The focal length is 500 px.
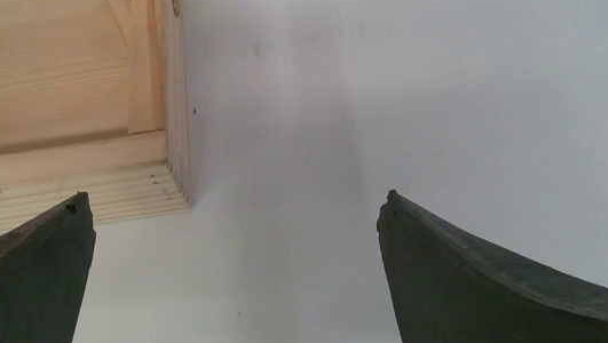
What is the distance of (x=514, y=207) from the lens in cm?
23.5

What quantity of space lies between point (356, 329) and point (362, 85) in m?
0.12

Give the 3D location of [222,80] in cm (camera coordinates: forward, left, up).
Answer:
(26.6, 4.5, 5.0)

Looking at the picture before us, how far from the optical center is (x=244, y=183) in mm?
239

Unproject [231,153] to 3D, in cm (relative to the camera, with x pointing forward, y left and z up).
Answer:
(24.7, 3.7, 0.9)

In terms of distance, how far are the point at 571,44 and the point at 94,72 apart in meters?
0.26

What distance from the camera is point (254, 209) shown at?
23.3 cm

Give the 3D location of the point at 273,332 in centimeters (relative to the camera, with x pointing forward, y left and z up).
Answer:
(21.0, 1.4, -6.7)

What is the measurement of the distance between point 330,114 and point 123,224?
11.7cm

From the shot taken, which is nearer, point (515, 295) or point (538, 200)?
point (515, 295)

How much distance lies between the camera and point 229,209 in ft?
0.77

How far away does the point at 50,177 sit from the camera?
0.19m

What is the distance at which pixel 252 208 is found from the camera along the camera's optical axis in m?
0.23

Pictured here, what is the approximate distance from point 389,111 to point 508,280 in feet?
0.57

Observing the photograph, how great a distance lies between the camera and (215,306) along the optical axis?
214mm

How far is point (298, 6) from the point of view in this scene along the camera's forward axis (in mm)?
289

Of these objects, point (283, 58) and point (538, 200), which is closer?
point (538, 200)

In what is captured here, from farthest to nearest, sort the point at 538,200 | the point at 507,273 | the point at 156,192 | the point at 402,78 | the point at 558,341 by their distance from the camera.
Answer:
the point at 402,78
the point at 538,200
the point at 156,192
the point at 507,273
the point at 558,341

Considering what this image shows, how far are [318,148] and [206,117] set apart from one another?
61mm

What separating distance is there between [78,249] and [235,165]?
0.12 metres

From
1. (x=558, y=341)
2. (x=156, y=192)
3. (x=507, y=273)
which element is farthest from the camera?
(x=156, y=192)

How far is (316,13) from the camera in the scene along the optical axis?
0.941ft

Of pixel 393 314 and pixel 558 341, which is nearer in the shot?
pixel 558 341
